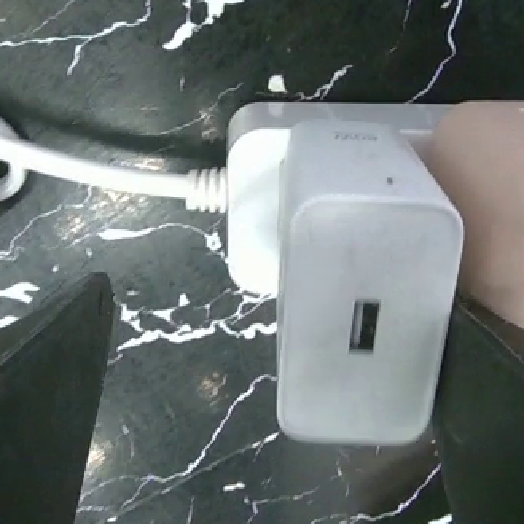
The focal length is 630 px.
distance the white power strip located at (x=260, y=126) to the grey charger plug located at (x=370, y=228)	6.3 cm
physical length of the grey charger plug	7.1 cm
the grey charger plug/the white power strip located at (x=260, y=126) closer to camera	the grey charger plug
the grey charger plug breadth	3.1 cm
